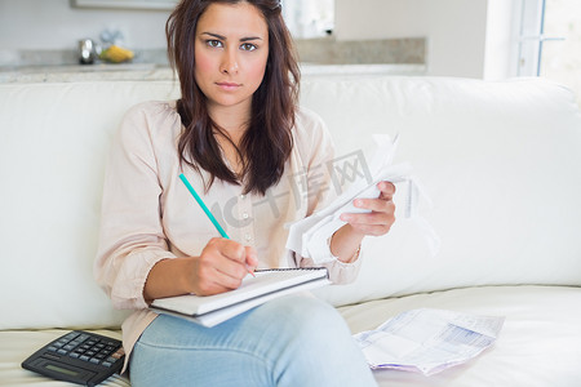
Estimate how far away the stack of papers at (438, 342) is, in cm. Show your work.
Opposite edges: (355, 335), (486, 350)
Actual span: about 24.5 cm
Apparent span = sqrt((486 - 355)^2 + (350 - 335)^2) = 132 px
Focal length: about 600 px
Distance from the camera = focal length * actual span / apparent span = 600 * 24.5 / 132 = 111.4 cm
